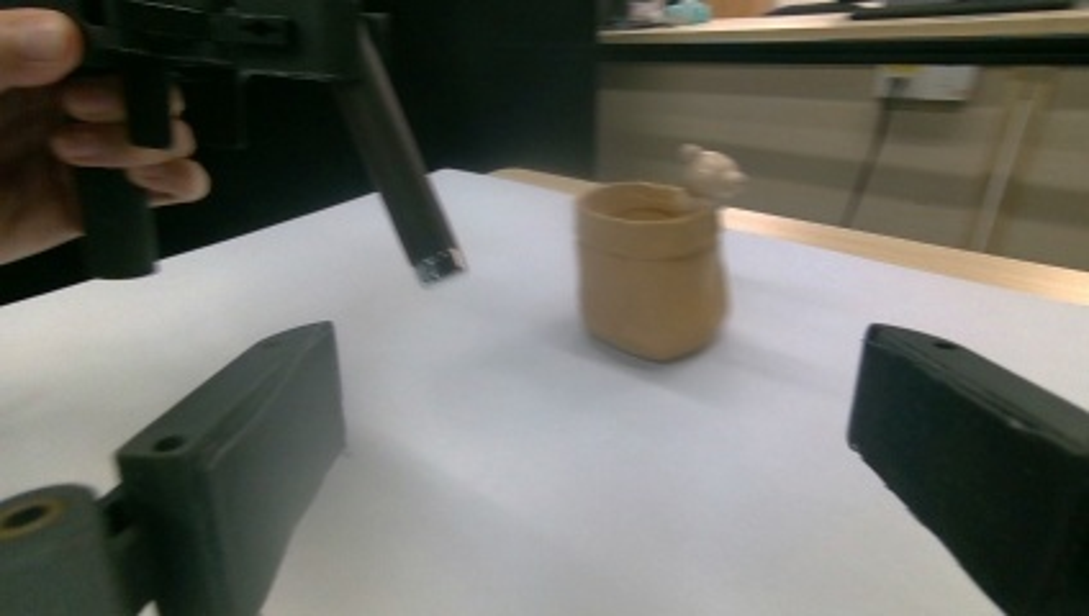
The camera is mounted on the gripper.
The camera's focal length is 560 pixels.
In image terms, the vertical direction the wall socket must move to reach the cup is down.
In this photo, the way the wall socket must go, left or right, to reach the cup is left.
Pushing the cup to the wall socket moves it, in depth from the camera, farther
